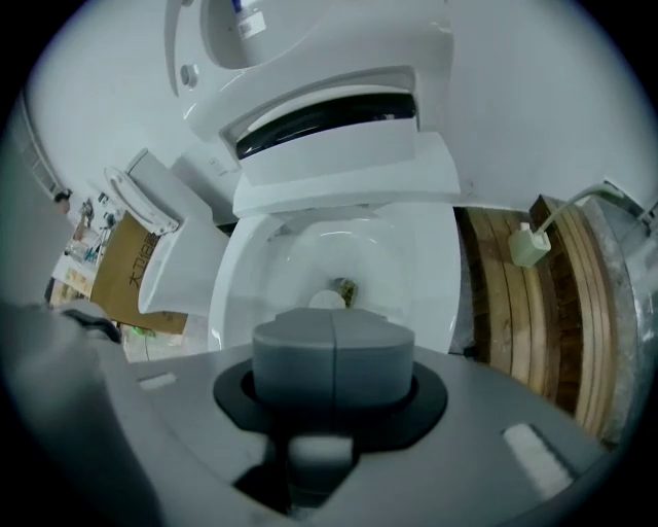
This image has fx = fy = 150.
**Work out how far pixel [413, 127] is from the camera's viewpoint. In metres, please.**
It's about 0.147m away.

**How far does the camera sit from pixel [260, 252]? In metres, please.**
0.308m from the camera.

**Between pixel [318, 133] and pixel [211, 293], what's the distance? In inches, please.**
They're about 33.2in apart.

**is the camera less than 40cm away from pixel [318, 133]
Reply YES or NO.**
YES

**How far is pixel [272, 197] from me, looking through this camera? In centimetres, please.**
Roughly 25.4cm from the viewpoint.

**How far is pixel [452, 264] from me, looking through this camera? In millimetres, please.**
It's about 155mm away.

